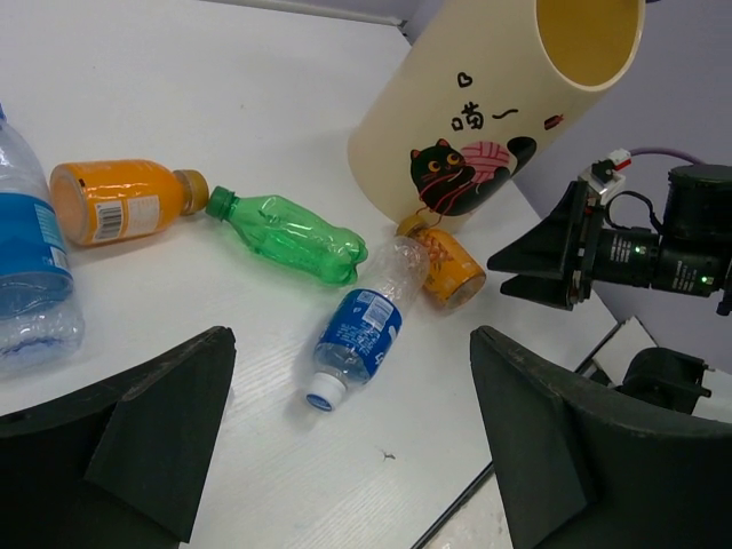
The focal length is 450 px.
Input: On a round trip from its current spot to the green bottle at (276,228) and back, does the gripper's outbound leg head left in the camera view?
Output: yes
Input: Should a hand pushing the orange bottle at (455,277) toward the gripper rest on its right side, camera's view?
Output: yes
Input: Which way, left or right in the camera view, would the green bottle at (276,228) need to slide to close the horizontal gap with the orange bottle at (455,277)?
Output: right
